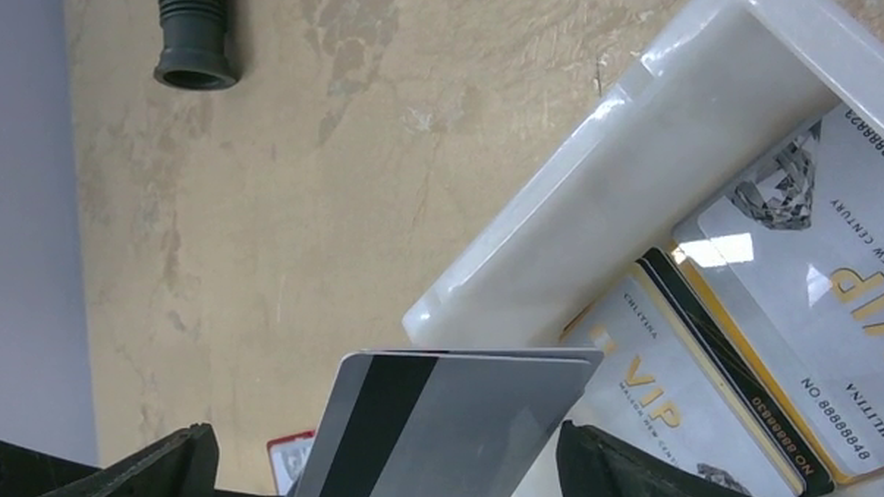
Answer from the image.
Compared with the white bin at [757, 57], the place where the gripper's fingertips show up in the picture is lower.
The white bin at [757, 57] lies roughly 4.6 inches from the fingertips.
